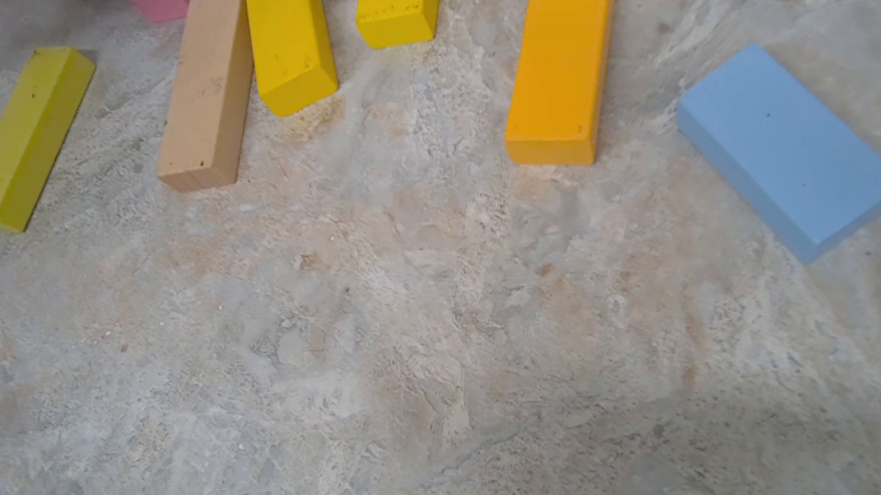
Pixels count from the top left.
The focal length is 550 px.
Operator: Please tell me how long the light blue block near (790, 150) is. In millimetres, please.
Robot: Roughly 62 millimetres at its longest.
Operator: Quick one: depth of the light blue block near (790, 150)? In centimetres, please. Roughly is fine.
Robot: 16 centimetres from the camera.
